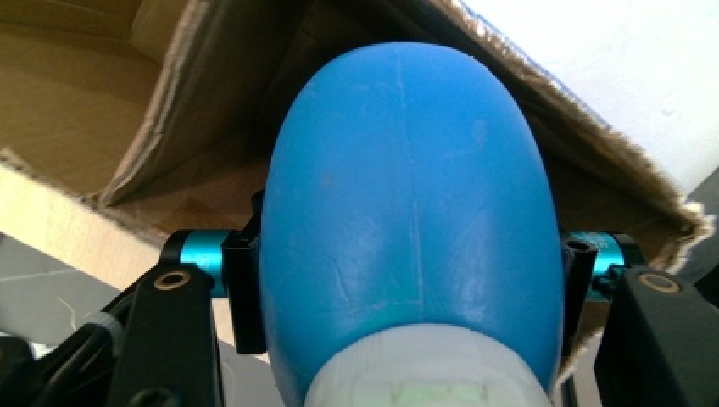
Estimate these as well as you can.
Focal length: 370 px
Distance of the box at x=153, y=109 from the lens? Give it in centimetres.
The box at x=153, y=109 has a depth from the camera of 9.3 centimetres.

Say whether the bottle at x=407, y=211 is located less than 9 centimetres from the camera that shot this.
yes

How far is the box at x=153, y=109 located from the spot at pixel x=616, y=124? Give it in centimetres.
The Euclidean distance from the box at x=153, y=109 to the spot at pixel x=616, y=124 measures 28.2 centimetres.

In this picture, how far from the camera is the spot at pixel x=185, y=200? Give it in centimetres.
From the viewpoint of this photo, the spot at pixel x=185, y=200 is 12.6 centimetres away.

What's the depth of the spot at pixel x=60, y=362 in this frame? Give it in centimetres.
The distance between the lens and the spot at pixel x=60, y=362 is 6.3 centimetres.

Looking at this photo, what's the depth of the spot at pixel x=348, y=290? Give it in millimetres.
The spot at pixel x=348, y=290 lies at roughly 64 millimetres from the camera.

